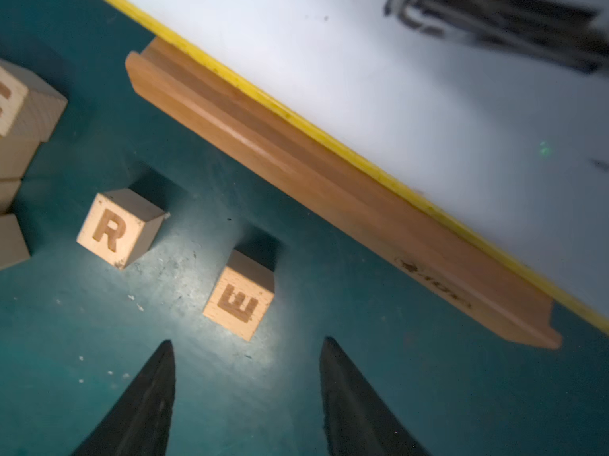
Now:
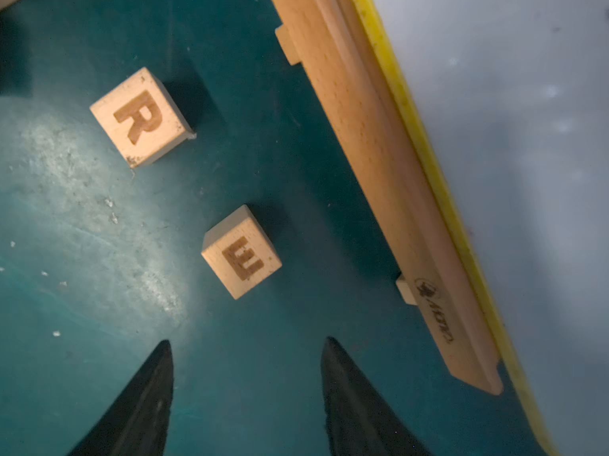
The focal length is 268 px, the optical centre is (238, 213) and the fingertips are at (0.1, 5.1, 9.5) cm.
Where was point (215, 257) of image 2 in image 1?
[214, 311]
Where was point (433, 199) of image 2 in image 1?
[367, 178]
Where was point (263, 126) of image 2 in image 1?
[217, 176]
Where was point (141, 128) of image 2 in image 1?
[114, 237]
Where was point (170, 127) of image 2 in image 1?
[133, 226]
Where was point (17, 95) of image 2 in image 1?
[43, 249]
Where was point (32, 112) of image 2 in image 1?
[58, 254]
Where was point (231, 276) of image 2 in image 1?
[235, 322]
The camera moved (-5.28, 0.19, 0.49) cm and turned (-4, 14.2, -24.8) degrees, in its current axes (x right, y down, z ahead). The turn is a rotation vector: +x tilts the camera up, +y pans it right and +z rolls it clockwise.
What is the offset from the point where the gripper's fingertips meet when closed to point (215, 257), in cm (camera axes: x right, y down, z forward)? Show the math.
Match in image 1: (214, 311)
Lens distortion: small
Without the rotation = (214, 311) rotated by (4, -14.2, 24.8) degrees = (109, 262)
Disparity in x = 109 - 215 = -106 px
Pixels from centre = 109 - 238 = -129 px
Depth = (focal length * move right - pixels from centre * move ahead) / disparity = (268 * (-5.28) - (-129) * 0.49) / (-106) = (-1415.04 - (-63.21)) / (-106) = -1351.83 / (-106) = 12.8 cm
Right of the camera: about -1.1 cm
Down from the camera: about 1.9 cm
Offset = (right, down, depth) - fingertips = (-1.1, 1.9, 12.8) - (0.1, 5.1, 9.5) = (-1.2, -3.2, 3.3) cm
Is that point where the fingertips would close? no
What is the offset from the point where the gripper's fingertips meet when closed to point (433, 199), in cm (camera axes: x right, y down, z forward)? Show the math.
Match in image 1: (367, 178)
Lens distortion: small
Without the rotation = (367, 178) rotated by (4, -14.2, 24.8) degrees = (301, 203)
Disparity in x = 301 - 433 = -132 px
Pixels from centre = 301 - 238 = 63 px
Depth = (focal length * move right - pixels from centre * move ahead) / disparity = (268 * (-5.28) - 63 * 0.49) / (-132) = (-1415.04 - 30.87) / (-132) = -1445.91 / (-132) = 11.0 cm
Right of the camera = (x - centre x) * depth / focal length = (433 - 238) * 11.0 / 268 = 8.0 cm
Down from the camera = (y - centre y) * depth / focal length = (199 - 213) * 11.0 / 268 = -0.6 cm
Offset = (right, down, depth) - fingertips = (8.0, -0.6, 11.0) - (0.1, 5.1, 9.5) = (7.9, -5.7, 1.5) cm
Is that point where the fingertips would close? no
